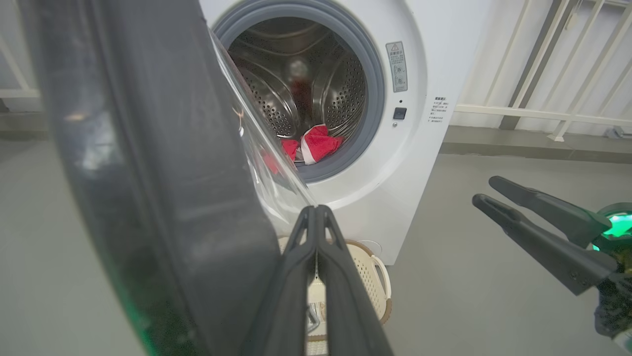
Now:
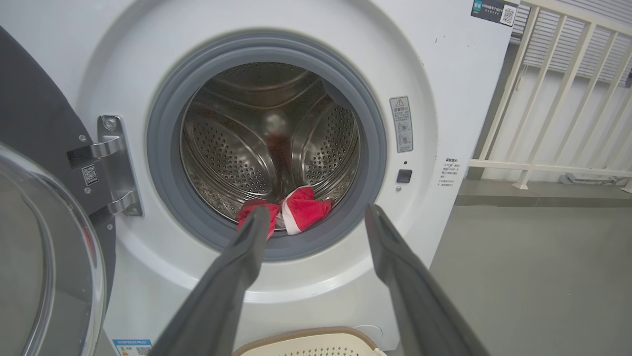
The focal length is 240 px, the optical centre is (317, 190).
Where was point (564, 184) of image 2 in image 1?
[609, 138]
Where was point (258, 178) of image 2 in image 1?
[284, 121]
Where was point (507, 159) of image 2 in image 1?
[544, 108]
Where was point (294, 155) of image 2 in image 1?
[315, 100]
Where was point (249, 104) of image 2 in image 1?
[275, 51]
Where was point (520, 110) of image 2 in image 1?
[566, 53]
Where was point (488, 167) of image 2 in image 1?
[523, 117]
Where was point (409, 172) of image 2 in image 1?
[403, 110]
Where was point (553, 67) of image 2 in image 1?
[611, 1]
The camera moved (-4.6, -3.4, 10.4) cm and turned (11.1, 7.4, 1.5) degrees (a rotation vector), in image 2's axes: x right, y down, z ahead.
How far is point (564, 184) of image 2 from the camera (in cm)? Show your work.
Match in image 1: (609, 138)
Lens distortion: too large to triangulate
Depth by eye ~ 149.5 cm
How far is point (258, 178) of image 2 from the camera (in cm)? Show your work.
Match in image 1: (284, 121)
Lens distortion: small
Corrected for the turn = (284, 121) rotated by (-11.1, -7.4, -1.5) degrees = (252, 169)
Shift in y = 169 - 178 = -9 px, too small to triangulate
Depth by eye ~ 72.7 cm
